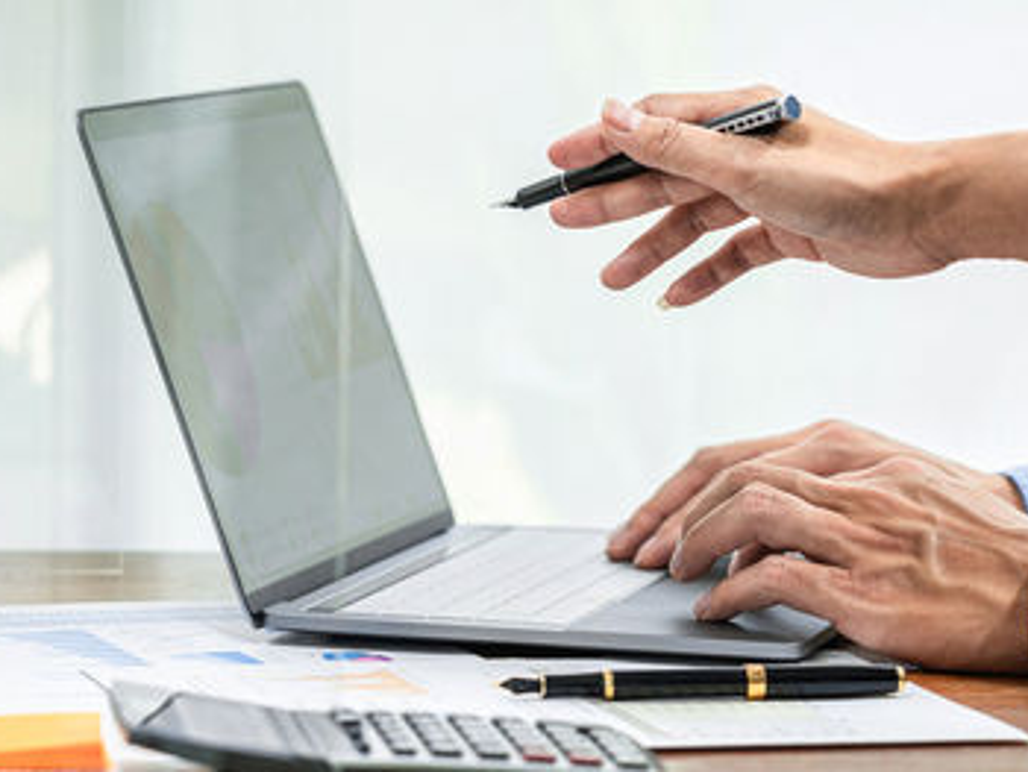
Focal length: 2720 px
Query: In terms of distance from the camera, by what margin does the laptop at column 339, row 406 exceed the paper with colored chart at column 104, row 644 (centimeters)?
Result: 15.7
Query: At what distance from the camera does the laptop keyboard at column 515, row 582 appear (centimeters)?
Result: 107.8
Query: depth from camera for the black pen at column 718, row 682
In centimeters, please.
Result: 91.2
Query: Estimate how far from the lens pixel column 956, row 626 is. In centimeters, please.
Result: 97.8
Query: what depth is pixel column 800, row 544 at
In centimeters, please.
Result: 100.7
